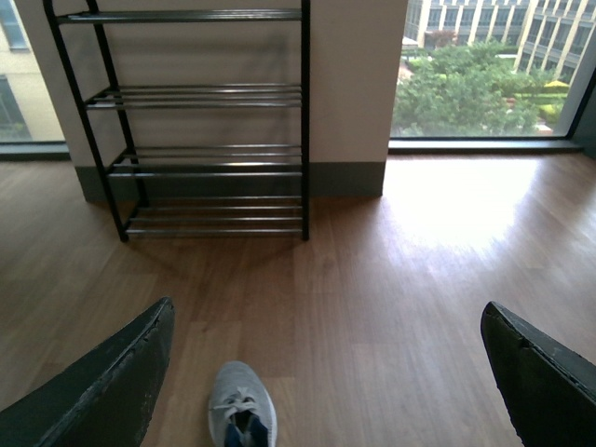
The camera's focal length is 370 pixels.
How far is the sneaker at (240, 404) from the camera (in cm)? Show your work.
Real size ≈ 9.5 cm
Edge pixels: (209, 404), (272, 404)
Apparent size = 272 − 209 = 63 px
Depth = focal length × real size ÷ apparent size = 370 × 9.5 ÷ 63 = 55.8 cm
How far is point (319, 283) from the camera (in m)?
0.83
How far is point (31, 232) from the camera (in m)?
1.02
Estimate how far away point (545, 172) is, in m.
1.27
